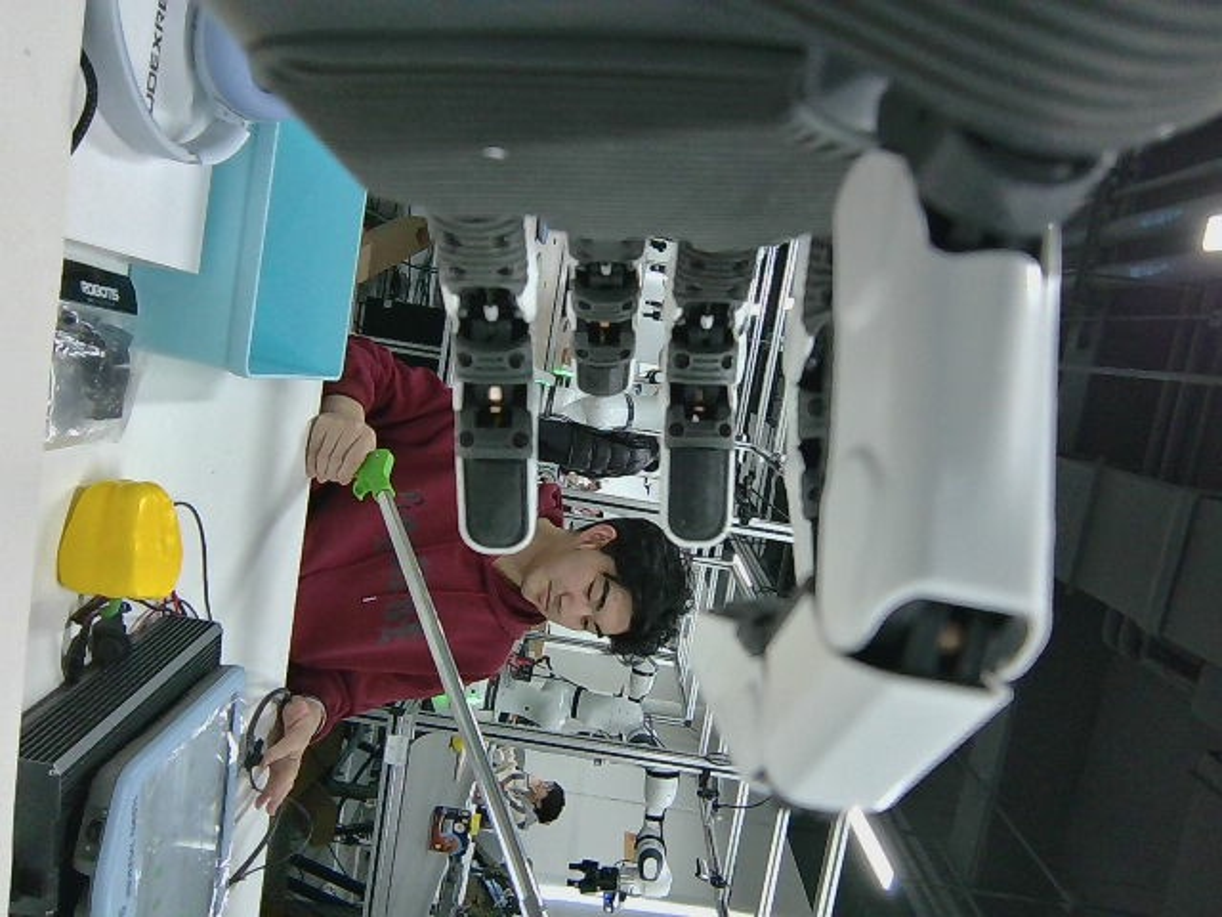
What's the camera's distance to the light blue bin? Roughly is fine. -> It's 844 millimeters away.
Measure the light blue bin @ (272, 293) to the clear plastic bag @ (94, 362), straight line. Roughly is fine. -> roughly 251 millimeters
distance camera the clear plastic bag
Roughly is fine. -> The camera is 613 millimeters from the clear plastic bag.
